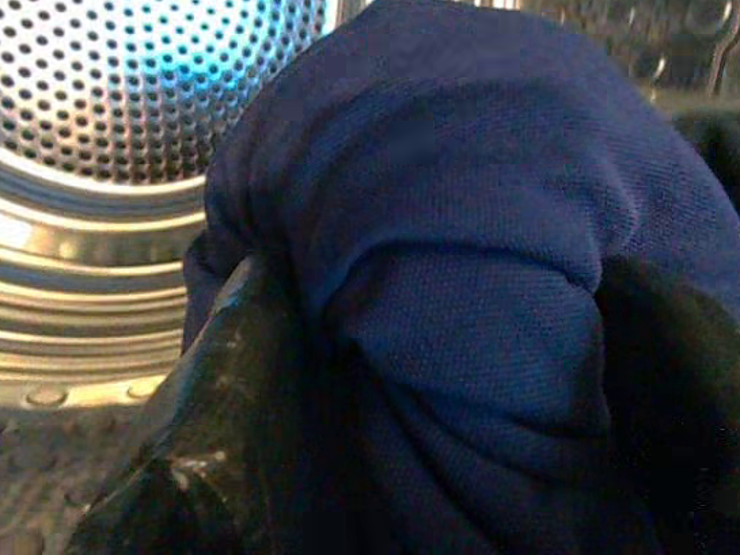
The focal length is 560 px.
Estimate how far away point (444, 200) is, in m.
0.073
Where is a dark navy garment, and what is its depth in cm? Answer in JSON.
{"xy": [448, 164], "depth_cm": 7.6}
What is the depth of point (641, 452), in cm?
7.3
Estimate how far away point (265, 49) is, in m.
0.465
